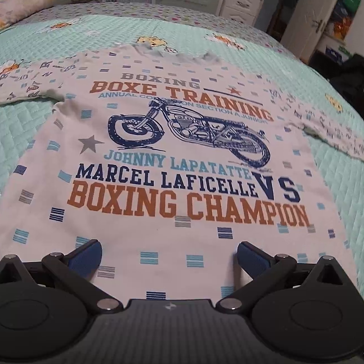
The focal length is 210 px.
<question>ok so the point at (234, 139) and the point at (70, 195), which one is further away from the camera in this shot</question>
<answer>The point at (234, 139)</answer>
<question>ok so the point at (202, 60) and the point at (16, 219), which one is further away from the camera in this shot</question>
<answer>The point at (202, 60)</answer>
<question>ok so the point at (119, 85) and the point at (267, 246), which one is further away from the camera in this shot</question>
<answer>The point at (119, 85)</answer>
